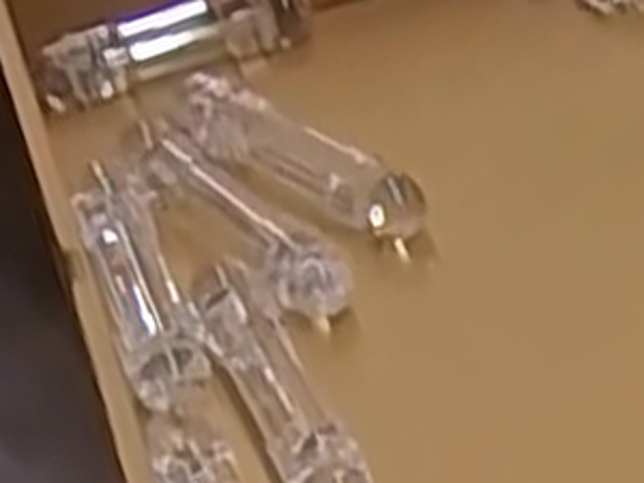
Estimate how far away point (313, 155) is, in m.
0.524
